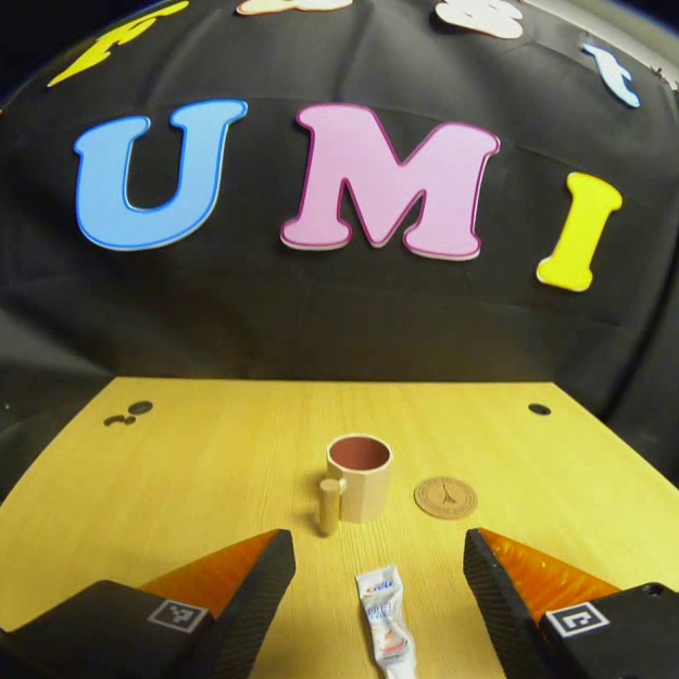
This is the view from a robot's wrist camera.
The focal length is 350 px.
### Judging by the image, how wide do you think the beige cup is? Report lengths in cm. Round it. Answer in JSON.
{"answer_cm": 7}

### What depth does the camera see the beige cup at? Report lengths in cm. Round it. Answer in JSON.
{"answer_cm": 43}

